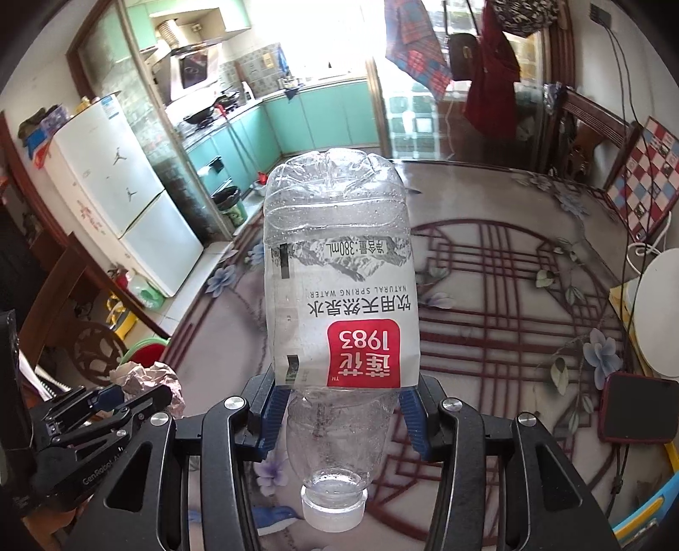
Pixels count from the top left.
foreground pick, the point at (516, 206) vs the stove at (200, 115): the point at (516, 206)
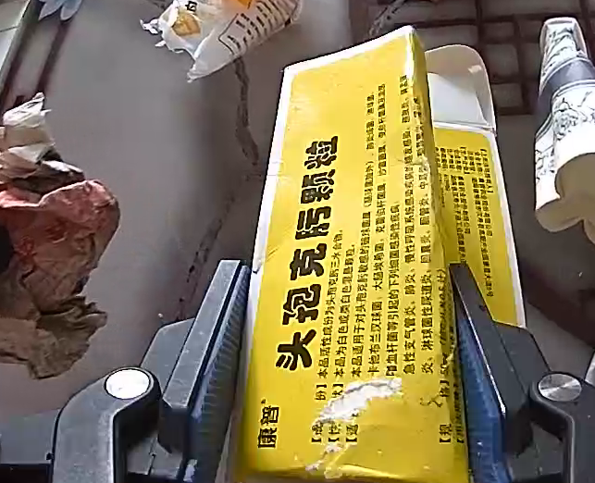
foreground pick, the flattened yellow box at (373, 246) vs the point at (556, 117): the flattened yellow box at (373, 246)
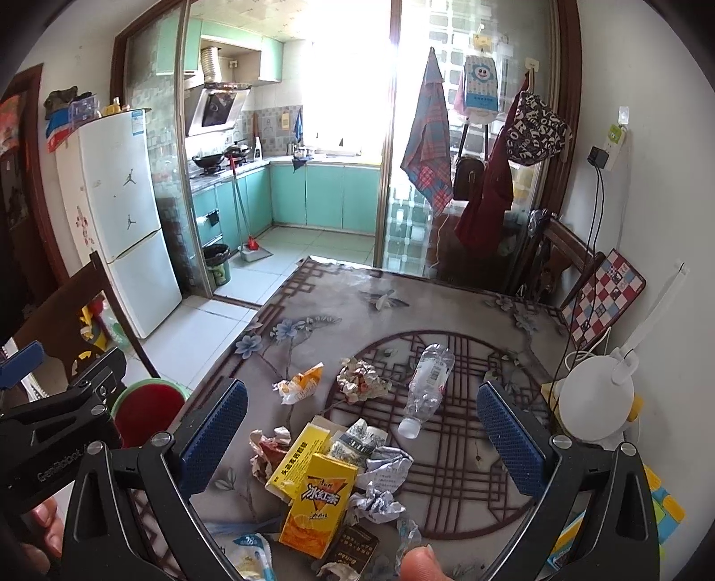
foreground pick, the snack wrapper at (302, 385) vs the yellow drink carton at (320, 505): the yellow drink carton
